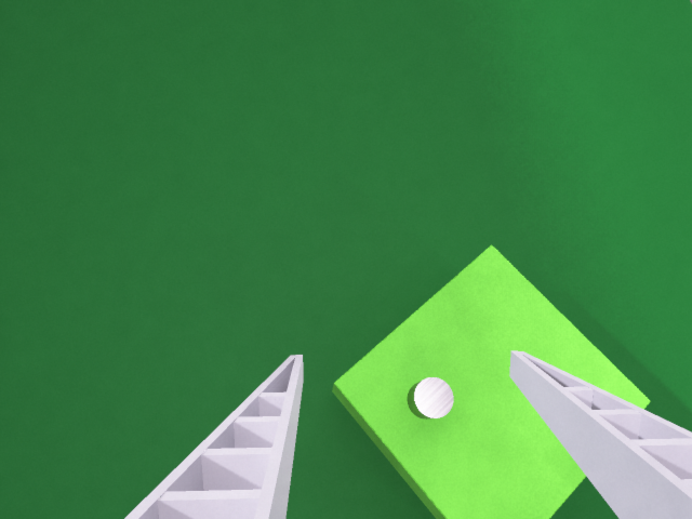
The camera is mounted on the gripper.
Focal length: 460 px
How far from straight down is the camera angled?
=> 20°
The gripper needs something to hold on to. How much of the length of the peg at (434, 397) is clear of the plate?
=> 1.7cm
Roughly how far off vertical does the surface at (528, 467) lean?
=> 90°
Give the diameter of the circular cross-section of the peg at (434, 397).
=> 1.6cm
